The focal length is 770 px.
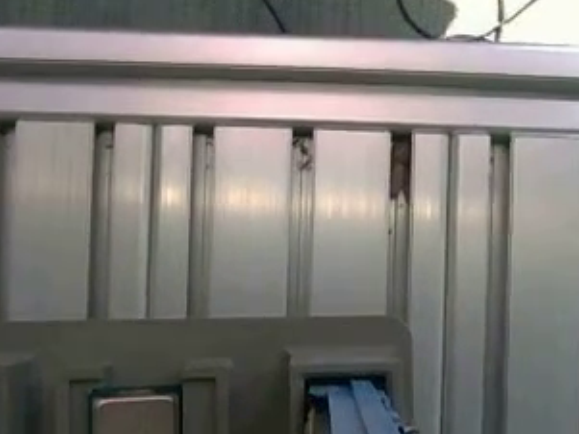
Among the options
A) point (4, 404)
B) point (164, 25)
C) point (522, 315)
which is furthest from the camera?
point (164, 25)

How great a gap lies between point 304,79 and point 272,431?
14.1 cm

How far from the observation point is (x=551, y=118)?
0.309 meters

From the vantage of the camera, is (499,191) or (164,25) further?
(164,25)

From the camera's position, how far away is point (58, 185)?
31.2 cm

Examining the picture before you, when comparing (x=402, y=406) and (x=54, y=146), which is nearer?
(x=402, y=406)

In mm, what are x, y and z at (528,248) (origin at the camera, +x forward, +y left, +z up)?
(305, -97, -13)

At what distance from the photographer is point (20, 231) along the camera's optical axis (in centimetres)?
31.1

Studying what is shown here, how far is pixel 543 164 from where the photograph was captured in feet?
1.011

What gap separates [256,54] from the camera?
31.3 cm

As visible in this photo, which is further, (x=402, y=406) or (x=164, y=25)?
(x=164, y=25)

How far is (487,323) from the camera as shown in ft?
0.997

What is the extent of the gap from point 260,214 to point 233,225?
12mm

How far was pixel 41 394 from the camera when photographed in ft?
0.952

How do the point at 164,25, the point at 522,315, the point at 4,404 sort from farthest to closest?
the point at 164,25 → the point at 522,315 → the point at 4,404

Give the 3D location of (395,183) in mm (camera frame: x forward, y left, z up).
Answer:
(314, -44, 14)

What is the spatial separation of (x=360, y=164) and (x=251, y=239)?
0.176 feet

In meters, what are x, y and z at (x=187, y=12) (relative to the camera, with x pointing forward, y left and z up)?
(1.181, 0.152, 0.307)

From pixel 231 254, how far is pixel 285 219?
0.026m

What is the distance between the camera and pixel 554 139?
0.309m

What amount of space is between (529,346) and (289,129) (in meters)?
0.131

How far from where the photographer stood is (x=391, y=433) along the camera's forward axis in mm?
170

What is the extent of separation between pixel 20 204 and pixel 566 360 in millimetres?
229
